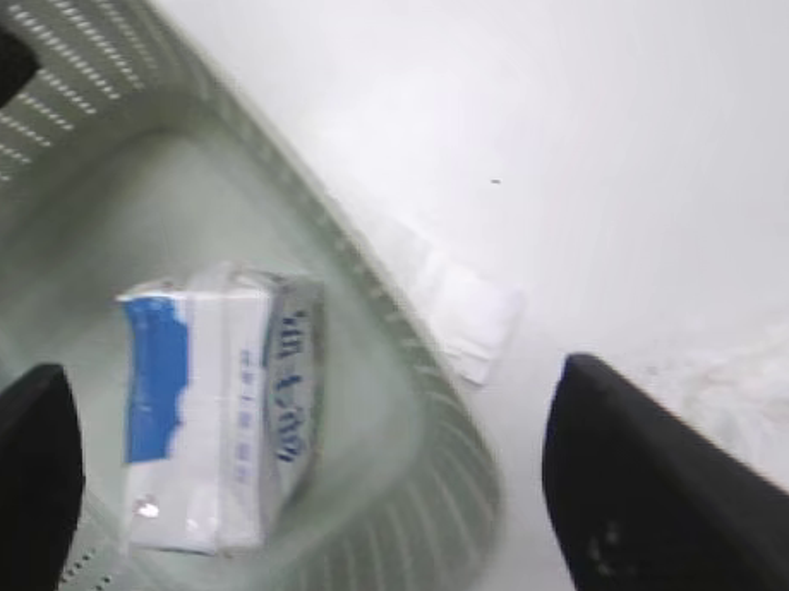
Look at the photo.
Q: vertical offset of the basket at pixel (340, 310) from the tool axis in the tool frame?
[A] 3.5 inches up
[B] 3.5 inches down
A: [B]
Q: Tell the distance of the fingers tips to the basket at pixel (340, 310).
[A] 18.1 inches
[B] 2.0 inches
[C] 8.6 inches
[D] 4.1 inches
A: [C]
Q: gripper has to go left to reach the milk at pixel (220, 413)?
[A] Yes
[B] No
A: [A]
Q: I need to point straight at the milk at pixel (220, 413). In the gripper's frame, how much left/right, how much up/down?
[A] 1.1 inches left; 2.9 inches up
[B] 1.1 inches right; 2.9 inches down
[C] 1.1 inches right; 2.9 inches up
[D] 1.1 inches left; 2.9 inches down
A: [D]
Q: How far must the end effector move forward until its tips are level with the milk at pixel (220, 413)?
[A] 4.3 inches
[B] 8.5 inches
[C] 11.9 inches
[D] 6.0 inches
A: [A]
